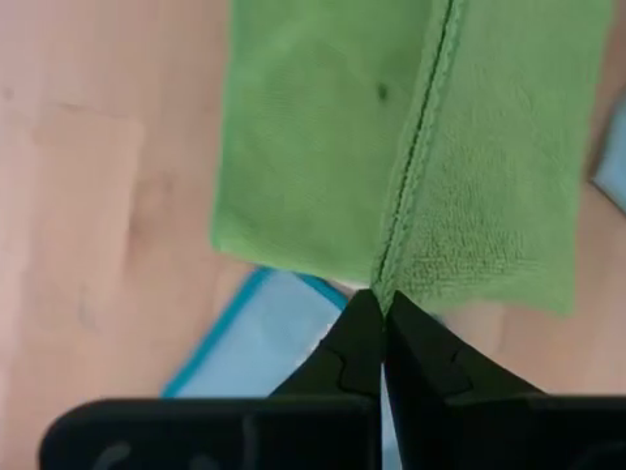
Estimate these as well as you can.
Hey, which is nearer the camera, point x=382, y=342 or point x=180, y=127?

Point x=382, y=342.

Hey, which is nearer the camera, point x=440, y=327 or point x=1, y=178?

Point x=440, y=327.

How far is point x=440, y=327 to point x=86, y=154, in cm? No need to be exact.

Approximately 19 centimeters.

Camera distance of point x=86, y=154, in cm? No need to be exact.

Approximately 21 centimeters.

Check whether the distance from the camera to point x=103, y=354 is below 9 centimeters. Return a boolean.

False

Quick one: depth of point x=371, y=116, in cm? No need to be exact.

Approximately 19 centimeters.

